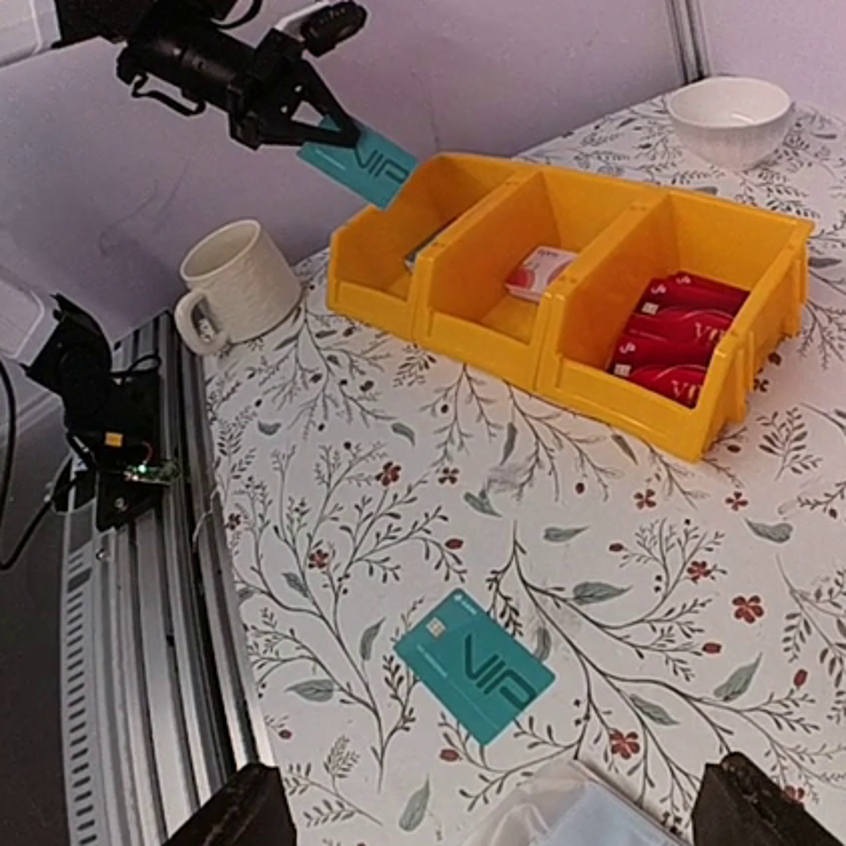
From the camera's view, would pushing the teal credit card near (470, 662) on its left side make it slide toward the white cup near (243, 285)?
No.
If the white cup near (243, 285) started tipping sideways toward the teal credit card near (470, 662), which side of the white cup near (243, 285), left or right as the camera sees it, would need a brace?
Right.
With fake shallow focus locked on the nearest part of the scene, which of the teal credit card near (470, 662) or the white cup near (243, 285) would look crisper?
The teal credit card.
Picture a shutter sliding up over the image from the bottom. Which gets covered first: the teal credit card near (470, 662) or the white cup near (243, 285)?
The teal credit card.
